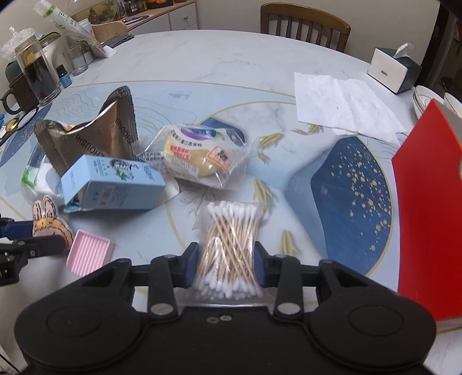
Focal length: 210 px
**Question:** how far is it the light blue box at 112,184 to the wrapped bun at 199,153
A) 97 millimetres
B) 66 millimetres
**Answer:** B

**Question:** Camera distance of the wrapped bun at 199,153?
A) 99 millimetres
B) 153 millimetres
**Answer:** B

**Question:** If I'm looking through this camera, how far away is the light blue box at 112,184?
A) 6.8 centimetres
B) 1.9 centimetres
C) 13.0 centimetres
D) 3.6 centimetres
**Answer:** C

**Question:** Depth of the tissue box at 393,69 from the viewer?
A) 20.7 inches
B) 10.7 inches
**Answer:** B

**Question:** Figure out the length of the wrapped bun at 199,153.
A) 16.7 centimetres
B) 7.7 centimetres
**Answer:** B

